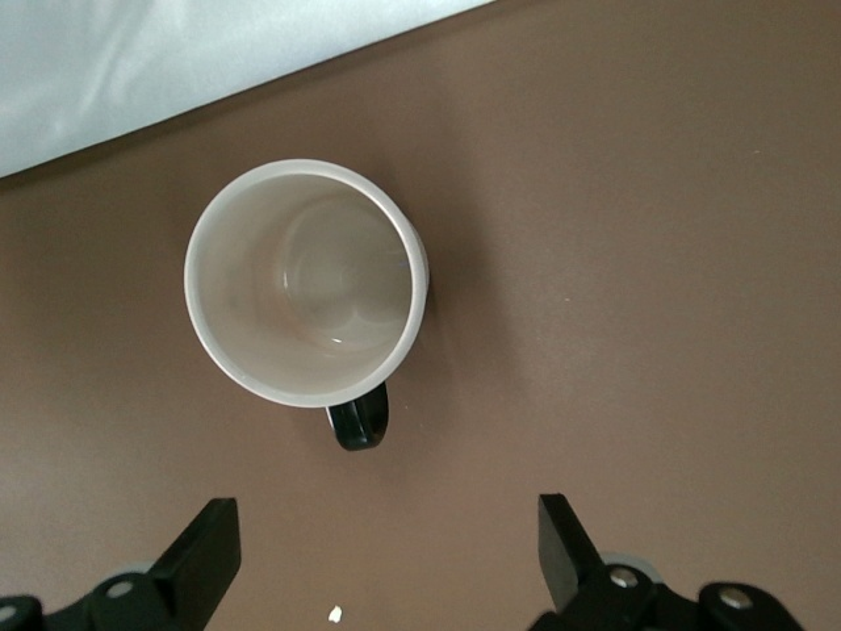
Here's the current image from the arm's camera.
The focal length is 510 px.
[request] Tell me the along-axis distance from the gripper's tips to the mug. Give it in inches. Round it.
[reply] 5
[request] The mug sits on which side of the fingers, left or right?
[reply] left
